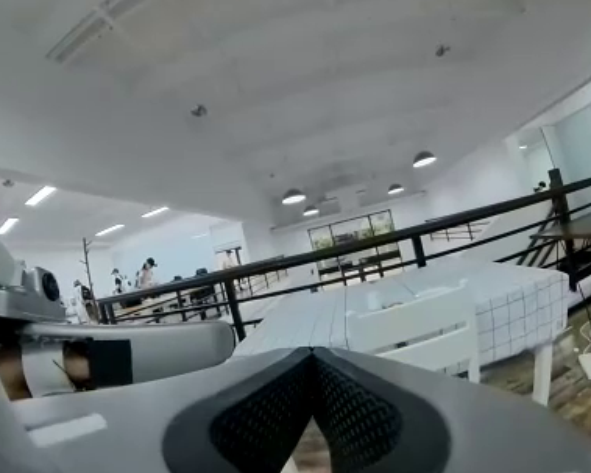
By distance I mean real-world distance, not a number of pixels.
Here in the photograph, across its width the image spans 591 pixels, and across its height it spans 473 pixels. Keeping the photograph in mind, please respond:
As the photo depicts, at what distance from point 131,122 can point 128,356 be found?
10.959ft

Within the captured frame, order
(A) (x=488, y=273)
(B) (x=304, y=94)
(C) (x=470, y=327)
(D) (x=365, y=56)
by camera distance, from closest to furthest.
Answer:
(C) (x=470, y=327) < (A) (x=488, y=273) < (D) (x=365, y=56) < (B) (x=304, y=94)

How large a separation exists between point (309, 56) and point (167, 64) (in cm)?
175.0

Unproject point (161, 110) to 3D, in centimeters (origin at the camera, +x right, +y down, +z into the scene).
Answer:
(-182.5, -167.3, 272.6)

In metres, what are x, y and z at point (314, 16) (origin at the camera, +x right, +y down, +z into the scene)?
(0.167, -2.454, 2.036)

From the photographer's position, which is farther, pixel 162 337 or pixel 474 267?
pixel 474 267

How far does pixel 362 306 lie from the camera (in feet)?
3.084

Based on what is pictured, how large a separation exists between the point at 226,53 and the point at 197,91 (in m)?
0.662

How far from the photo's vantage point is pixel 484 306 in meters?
0.593

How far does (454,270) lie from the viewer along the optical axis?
3.382 ft

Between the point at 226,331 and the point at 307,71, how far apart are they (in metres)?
3.542

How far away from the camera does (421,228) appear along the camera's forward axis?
55.91 inches

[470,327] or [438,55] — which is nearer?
[470,327]

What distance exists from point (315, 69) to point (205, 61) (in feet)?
4.756

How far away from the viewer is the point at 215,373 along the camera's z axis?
7.8 cm

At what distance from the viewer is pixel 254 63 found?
254.1 centimetres

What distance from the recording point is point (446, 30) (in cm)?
219.3

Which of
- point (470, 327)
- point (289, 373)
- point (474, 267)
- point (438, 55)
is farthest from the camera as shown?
point (438, 55)

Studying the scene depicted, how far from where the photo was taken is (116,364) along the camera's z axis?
7.6 cm

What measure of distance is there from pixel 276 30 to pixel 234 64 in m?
0.669

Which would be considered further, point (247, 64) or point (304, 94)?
point (304, 94)

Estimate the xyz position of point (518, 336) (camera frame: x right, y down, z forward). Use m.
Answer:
(0.728, 0.340, 0.557)

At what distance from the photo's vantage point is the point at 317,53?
2.553m
